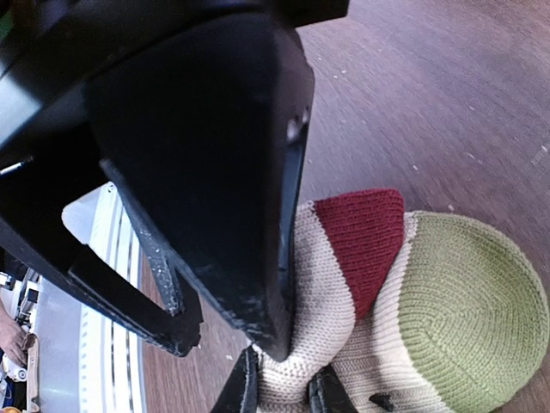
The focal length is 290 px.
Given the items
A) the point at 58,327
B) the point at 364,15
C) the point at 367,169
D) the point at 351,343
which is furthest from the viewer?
the point at 58,327

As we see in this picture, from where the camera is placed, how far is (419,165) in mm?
96

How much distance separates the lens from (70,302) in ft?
0.924

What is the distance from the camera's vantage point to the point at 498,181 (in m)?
0.075

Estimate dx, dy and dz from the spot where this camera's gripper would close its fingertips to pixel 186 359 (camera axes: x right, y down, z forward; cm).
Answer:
(-5.0, 2.5, 3.9)

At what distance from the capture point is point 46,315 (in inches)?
14.30

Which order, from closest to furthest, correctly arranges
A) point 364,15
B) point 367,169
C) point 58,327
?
point 367,169 → point 364,15 → point 58,327

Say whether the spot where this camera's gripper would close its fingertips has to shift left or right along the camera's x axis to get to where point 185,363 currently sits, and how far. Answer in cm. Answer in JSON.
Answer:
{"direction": "left", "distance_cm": 5.0}

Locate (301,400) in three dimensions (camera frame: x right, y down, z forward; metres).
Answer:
(0.006, 0.054, 0.068)

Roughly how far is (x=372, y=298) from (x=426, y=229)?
0.087 feet

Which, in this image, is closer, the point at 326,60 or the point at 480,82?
the point at 480,82

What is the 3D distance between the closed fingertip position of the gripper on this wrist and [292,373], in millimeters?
26

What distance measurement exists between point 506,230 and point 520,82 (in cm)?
5.9

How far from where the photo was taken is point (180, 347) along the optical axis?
76mm

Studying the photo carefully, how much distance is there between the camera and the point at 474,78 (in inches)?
3.56

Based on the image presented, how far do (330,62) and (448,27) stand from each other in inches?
2.64

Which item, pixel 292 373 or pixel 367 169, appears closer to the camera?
pixel 292 373

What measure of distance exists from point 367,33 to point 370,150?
7.9 centimetres

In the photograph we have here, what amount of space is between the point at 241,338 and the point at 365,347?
2.30 inches

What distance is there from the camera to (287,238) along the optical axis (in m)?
0.073

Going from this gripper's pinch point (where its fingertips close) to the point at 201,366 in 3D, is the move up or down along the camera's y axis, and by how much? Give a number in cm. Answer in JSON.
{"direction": "down", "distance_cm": 2.3}

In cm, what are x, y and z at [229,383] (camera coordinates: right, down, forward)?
(-1.4, 5.0, 7.0)

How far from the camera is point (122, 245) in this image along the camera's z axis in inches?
8.87

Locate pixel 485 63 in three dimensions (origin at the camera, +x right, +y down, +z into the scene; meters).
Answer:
(0.084, -0.058, 0.089)

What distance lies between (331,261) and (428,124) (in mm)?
66

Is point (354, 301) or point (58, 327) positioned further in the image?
point (58, 327)

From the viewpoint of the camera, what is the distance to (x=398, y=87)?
11.3cm
